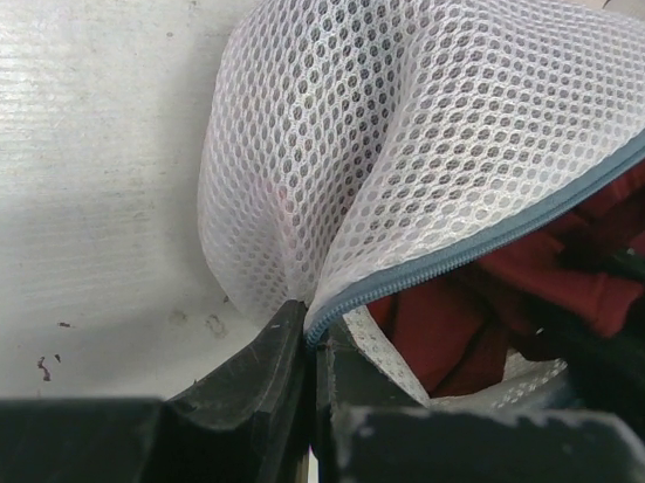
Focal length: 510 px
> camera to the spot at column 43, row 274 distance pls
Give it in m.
0.168 meters
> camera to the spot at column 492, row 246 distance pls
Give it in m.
0.113 meters
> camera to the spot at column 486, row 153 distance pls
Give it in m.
0.115 meters
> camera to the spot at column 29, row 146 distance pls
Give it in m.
0.162 meters
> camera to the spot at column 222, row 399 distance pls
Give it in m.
0.077 meters
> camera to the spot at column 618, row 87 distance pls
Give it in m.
0.122 meters
